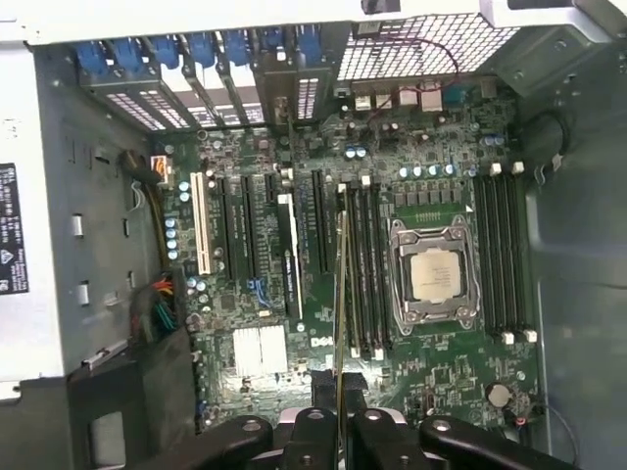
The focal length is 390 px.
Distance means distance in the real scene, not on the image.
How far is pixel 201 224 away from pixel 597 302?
0.308 meters

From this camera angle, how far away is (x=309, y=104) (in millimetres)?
293

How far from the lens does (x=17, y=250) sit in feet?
0.622

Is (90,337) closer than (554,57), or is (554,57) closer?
(90,337)

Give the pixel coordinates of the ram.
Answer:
(342, 295)

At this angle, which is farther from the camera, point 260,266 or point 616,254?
point 260,266

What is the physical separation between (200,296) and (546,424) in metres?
0.331

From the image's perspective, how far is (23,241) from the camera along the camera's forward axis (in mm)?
190

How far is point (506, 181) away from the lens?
34.5cm

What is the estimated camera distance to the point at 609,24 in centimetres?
20.9

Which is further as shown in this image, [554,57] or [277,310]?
[277,310]

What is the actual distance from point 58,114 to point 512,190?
34.7cm

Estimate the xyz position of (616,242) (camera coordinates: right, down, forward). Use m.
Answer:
(0.203, 0.001, 0.255)

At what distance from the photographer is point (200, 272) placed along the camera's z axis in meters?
0.323

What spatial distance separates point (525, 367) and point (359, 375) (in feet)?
0.880

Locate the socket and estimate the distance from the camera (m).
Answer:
[433,277], 0.340 m

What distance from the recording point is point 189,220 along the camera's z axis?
1.099 ft

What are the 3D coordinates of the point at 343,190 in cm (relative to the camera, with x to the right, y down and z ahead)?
(2.6, -4.2, 32.2)

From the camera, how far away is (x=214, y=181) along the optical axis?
337 millimetres
